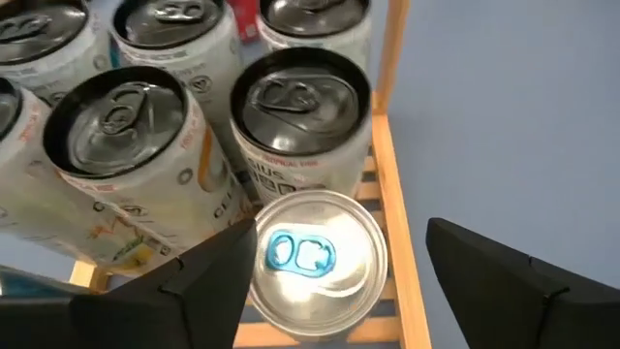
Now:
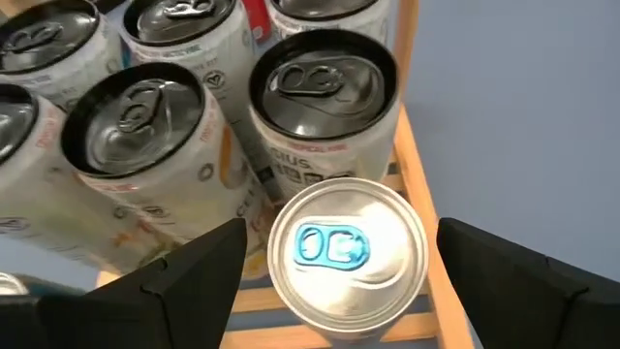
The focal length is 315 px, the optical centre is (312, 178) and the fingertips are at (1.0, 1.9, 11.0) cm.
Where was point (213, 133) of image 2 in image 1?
[194, 139]
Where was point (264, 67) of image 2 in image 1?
[246, 81]
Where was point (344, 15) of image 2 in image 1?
[327, 34]
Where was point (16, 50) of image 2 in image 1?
[2, 40]
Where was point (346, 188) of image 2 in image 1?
[317, 200]
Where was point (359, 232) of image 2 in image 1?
[327, 242]
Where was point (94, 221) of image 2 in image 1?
[73, 214]
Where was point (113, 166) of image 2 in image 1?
[95, 166]
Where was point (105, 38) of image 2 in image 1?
[93, 34]
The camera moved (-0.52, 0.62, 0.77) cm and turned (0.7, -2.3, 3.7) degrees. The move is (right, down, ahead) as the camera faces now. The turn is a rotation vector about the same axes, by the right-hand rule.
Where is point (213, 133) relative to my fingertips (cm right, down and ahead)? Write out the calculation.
In image 1: (194, 139)
Lens distortion: small
With the camera's turn undone = (194, 139) rotated by (-0.7, 2.3, -3.7) degrees = (206, 151)
Disparity in y = 151 - 133 = 18 px
Pixels from centre = 151 - 178 = -27 px
Depth = (focal length × move down - pixels from centre × move ahead) / disparity = (315 × 0.62 - (-27) × 0.77) / 18 = (195.3 - (-20.79)) / 18 = 216.09 / 18 = 12.0 cm
Right of the camera = (x - centre x) × depth / focal length = (213 - 312) × 12.0 / 315 = -3.8 cm
Down from the camera = (y - centre y) × depth / focal length = (133 - 178) × 12.0 / 315 = -1.7 cm
Offset = (right, down, depth) - fingertips = (-3.8, -1.7, 12.0) - (1.0, 1.9, 11.0) = (-4.8, -3.6, 1.0) cm
Between the fingers? no
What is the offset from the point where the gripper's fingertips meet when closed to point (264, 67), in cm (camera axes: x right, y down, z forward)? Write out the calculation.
In image 1: (246, 81)
Lens distortion: small
With the camera's turn undone = (246, 81) rotated by (-0.7, 2.3, -3.7) degrees = (253, 90)
Disparity in y = 90 - 67 = 23 px
Pixels from centre = 90 - 178 = -88 px
Depth = (focal length × move down - pixels from centre × move ahead) / disparity = (315 × 0.62 - (-88) × 0.77) / 23 = (195.3 - (-67.76)) / 23 = 263.06 / 23 = 11.4 cm
Right of the camera = (x - centre x) × depth / focal length = (264 - 312) × 11.4 / 315 = -1.7 cm
Down from the camera = (y - centre y) × depth / focal length = (67 - 178) × 11.4 / 315 = -4.0 cm
Offset = (right, down, depth) - fingertips = (-1.7, -4.0, 11.4) - (1.0, 1.9, 11.0) = (-2.7, -5.9, 0.4) cm
Between the fingers? no
